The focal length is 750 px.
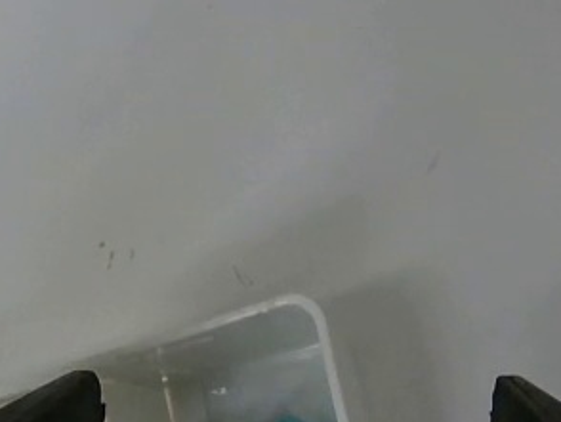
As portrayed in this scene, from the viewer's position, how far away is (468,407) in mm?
363

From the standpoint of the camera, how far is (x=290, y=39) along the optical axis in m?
0.45

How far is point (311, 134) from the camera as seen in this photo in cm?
42.7

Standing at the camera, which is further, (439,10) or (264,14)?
(264,14)

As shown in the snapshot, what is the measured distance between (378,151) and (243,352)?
0.13 metres

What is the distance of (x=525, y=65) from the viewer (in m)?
0.39

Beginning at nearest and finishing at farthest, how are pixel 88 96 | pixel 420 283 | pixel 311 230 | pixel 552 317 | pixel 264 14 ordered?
1. pixel 552 317
2. pixel 420 283
3. pixel 311 230
4. pixel 264 14
5. pixel 88 96

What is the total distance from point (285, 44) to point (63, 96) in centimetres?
14.9

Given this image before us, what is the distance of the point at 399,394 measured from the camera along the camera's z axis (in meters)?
0.38

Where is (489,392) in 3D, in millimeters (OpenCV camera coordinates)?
(104, 90, 362)

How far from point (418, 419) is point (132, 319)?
0.18 m

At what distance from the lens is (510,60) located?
398 millimetres

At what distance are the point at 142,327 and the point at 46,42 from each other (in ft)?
0.66

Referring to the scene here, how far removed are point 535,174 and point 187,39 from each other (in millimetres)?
223

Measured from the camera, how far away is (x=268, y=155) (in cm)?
43.3

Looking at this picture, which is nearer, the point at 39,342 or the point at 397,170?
the point at 397,170

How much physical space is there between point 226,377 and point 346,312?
0.249 ft

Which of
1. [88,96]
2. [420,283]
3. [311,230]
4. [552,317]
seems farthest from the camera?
[88,96]

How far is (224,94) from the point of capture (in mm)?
453

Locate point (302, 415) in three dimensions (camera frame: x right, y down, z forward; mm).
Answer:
(12, 108, 388)

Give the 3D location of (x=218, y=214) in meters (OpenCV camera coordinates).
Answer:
(-0.035, 0.003, 0.435)

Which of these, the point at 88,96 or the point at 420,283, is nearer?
the point at 420,283

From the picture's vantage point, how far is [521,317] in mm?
365
